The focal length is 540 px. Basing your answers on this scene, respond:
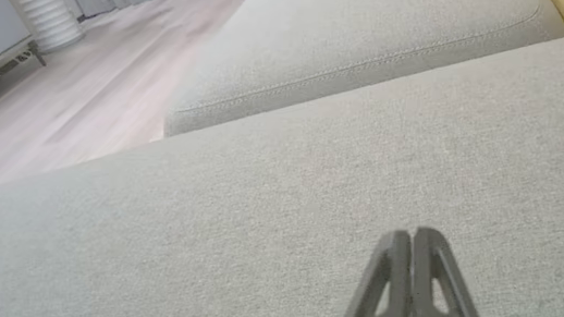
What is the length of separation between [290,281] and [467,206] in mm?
103

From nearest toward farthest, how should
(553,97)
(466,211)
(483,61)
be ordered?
(466,211) → (553,97) → (483,61)

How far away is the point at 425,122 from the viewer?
0.37 metres

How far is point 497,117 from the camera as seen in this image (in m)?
0.34

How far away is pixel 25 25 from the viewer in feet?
10.63

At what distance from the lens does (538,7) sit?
636 mm

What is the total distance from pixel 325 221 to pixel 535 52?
25.6cm

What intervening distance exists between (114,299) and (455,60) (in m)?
0.48

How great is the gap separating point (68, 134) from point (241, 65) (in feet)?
4.77

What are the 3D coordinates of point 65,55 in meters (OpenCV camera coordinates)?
(-1.161, -0.561, 3.343)

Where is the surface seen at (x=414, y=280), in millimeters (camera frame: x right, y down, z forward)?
(21, 20, 85)

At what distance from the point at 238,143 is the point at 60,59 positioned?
3.14m

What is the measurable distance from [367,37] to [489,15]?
155mm

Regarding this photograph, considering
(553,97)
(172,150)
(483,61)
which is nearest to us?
(553,97)

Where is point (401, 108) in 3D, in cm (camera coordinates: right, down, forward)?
(9.1, -3.9, 41.1)

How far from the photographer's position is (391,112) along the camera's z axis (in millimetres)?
409

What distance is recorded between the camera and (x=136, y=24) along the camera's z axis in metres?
3.48

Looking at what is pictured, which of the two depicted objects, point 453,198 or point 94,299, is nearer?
point 453,198

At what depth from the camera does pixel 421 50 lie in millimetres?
643

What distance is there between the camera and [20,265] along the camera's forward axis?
43.1 centimetres

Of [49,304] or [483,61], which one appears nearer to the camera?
[49,304]

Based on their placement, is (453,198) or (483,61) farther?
(483,61)

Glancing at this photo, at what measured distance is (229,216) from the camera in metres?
0.37
